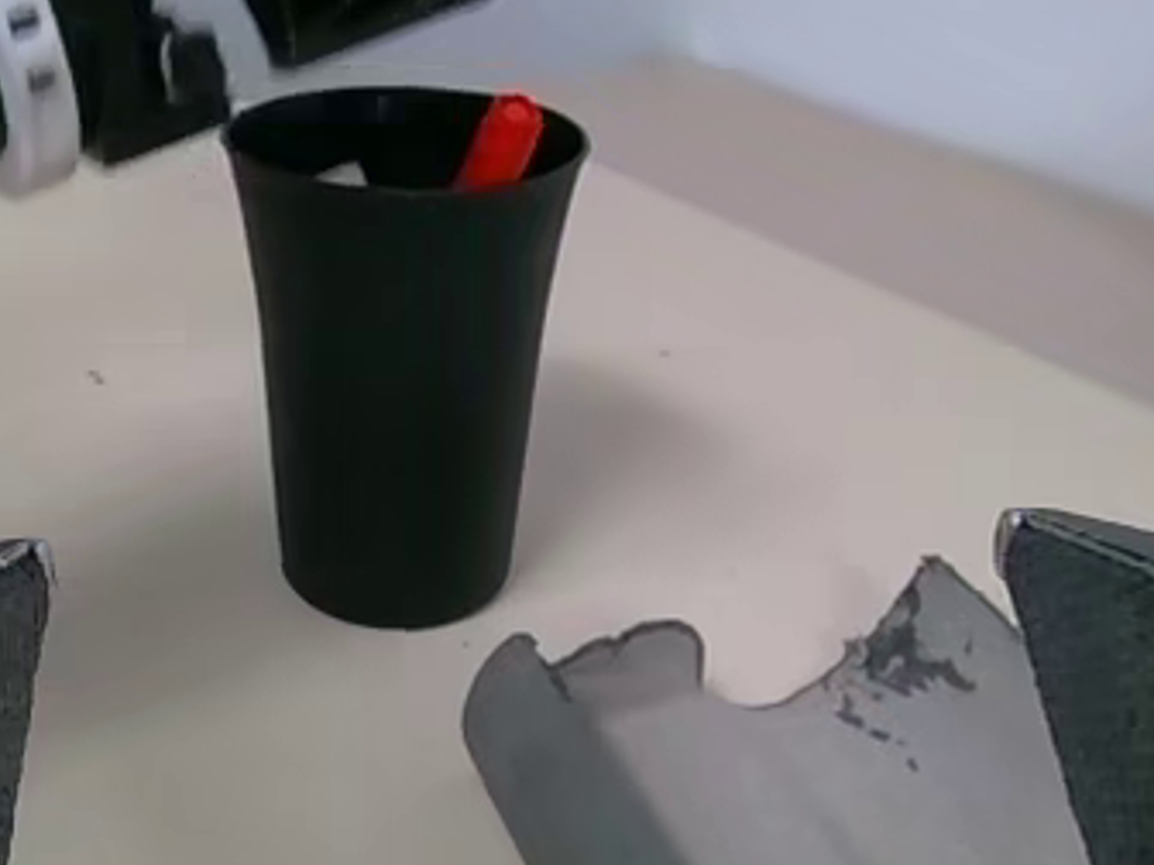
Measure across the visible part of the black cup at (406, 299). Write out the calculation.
True span ≈ 12.6 cm
Edge pixels: (406, 90), (406, 626)
Span in pixels = 626 − 90 = 536 px
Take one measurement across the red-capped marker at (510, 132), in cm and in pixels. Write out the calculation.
True span ≈ 1.9 cm
Edge pixels: (486, 189), (525, 98)
Span in pixels = √((525 − 486)² + (189 − 98)²) = 99 px
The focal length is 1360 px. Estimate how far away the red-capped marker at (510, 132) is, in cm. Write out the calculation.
Distance from the camera = focal length × true span ÷ span in pixels = 1360 × 1.9 ÷ 99 = 26.1 cm
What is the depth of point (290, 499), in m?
0.317
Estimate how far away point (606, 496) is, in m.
0.374
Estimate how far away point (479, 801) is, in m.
0.268
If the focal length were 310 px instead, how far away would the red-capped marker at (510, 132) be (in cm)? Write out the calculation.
Distance from the camera = focal length × true span ÷ span in pixels = 310 × 1.9 ÷ 99 = 5.9 cm
